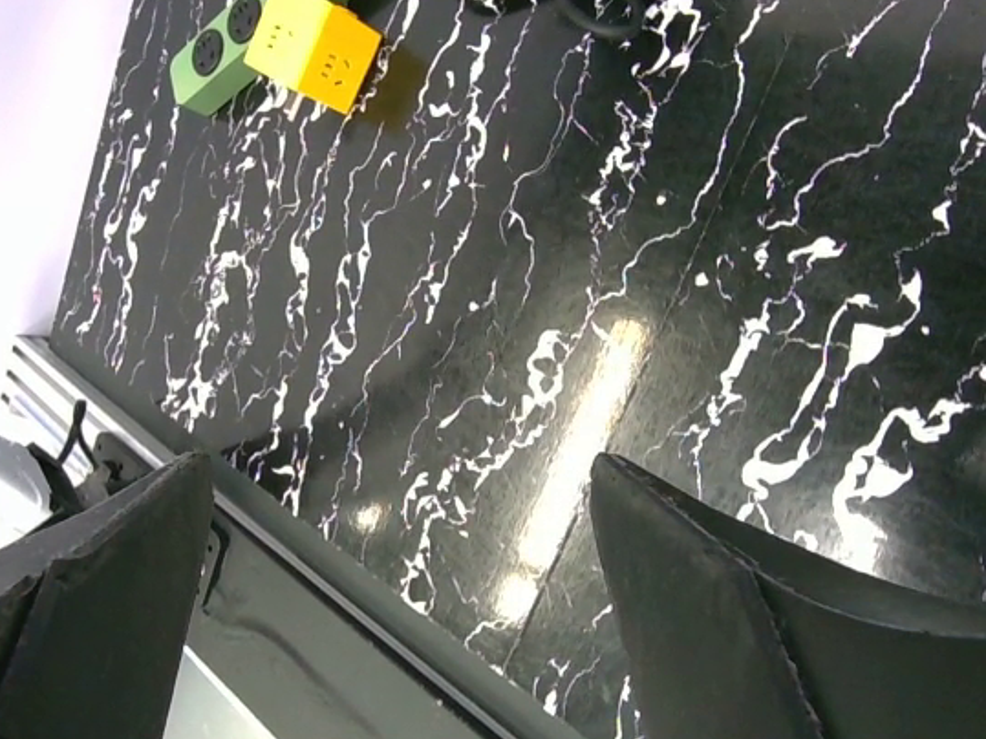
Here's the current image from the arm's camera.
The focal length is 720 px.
Q: Is the yellow cube seen at column 321, row 42 narrow enough to fit between the fingers when they open to 0.04 meters? True or false?
A: False
Q: Right or left: which way would the yellow cube seen at column 321, row 42 need to move to be horizontally centred in the frame?
A: right
